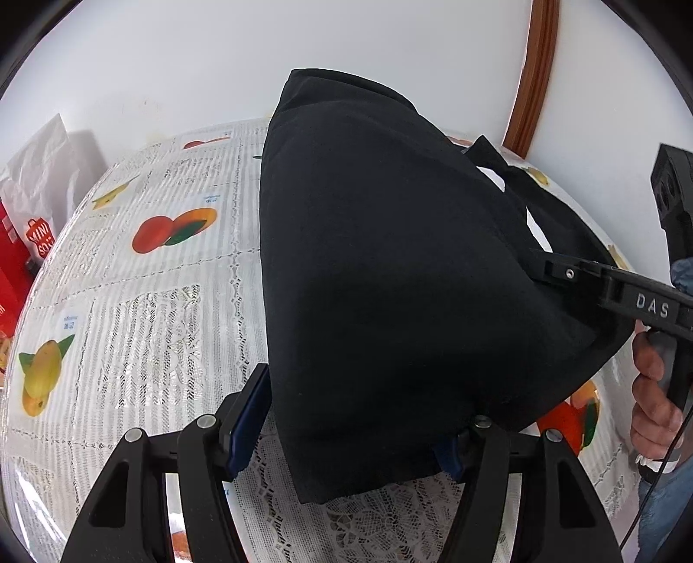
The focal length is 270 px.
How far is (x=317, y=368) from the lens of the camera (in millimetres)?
75

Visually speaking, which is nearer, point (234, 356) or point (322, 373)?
point (322, 373)

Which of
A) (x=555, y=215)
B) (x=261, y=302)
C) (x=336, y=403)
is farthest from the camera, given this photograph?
(x=555, y=215)

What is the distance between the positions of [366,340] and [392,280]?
0.063 ft

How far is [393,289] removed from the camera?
3.05 inches

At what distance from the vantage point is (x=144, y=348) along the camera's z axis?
120 mm

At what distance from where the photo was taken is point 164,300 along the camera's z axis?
14.1 cm

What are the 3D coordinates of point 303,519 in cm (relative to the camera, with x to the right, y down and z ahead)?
(-1.5, 8.9, 7.9)

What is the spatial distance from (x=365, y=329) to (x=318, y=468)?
49 mm

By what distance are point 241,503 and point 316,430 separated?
0.057m

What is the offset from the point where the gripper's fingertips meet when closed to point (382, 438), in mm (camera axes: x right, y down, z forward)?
(13, 9, -56)

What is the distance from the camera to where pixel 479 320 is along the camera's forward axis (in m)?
0.077

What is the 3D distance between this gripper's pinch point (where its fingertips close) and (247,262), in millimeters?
90

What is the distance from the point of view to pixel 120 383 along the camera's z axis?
0.340 feet

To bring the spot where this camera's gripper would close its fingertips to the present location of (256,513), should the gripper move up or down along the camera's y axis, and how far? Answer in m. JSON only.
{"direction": "down", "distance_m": 0.053}

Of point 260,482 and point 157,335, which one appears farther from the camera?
point 157,335

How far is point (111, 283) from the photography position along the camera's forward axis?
0.144m

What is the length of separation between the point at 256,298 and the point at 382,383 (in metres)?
0.098

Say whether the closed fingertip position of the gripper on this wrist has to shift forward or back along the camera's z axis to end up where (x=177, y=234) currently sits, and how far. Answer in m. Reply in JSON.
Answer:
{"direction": "forward", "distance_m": 0.050}

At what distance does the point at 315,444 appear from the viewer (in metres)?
0.074

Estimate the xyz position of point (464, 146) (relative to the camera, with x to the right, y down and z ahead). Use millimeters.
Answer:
(243, -295, 416)

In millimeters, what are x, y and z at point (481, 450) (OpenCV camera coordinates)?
(42, 45, 61)

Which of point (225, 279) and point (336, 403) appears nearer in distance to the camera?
point (336, 403)

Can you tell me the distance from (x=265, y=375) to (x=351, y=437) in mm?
45

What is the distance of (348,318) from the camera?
0.077 meters

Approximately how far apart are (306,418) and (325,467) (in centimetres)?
2.0

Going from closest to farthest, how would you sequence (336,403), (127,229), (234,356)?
(336,403) → (234,356) → (127,229)
